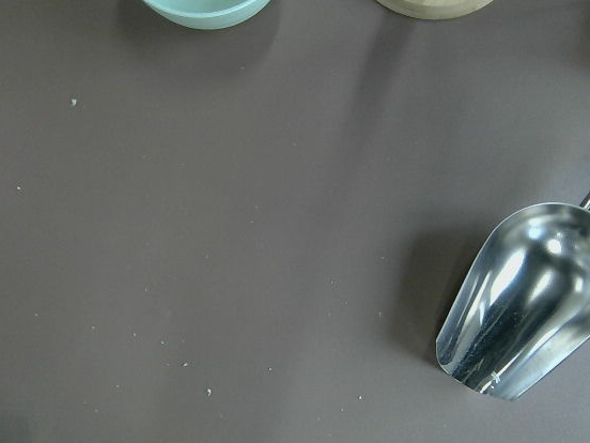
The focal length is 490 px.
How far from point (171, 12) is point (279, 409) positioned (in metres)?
0.299

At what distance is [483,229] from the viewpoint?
1.252ft

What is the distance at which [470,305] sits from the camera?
353 mm

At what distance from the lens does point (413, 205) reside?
15.19 inches

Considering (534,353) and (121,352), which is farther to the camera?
(121,352)

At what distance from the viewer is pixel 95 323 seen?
38.1 centimetres

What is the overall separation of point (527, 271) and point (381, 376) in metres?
0.133

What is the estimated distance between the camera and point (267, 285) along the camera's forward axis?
38.1 cm

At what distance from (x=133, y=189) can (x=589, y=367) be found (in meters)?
0.375

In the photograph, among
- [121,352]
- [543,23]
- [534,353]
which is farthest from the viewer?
[543,23]

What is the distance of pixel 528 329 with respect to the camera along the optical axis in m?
0.350

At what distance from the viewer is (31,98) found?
0.408 metres

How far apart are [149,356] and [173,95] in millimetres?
208

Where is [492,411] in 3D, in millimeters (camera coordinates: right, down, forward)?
(146, 141, 362)

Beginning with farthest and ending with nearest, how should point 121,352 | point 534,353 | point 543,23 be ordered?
point 543,23, point 121,352, point 534,353

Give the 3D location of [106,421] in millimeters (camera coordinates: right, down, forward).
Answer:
(-142, 150, 370)

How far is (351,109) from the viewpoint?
1.307 ft

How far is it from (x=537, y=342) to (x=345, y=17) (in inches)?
11.48

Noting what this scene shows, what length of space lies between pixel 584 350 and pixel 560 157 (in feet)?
0.486

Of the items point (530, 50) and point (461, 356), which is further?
point (530, 50)

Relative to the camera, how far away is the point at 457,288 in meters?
0.376

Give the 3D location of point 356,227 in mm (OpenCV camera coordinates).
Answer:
(48, 5, 385)

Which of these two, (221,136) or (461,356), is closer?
(461,356)
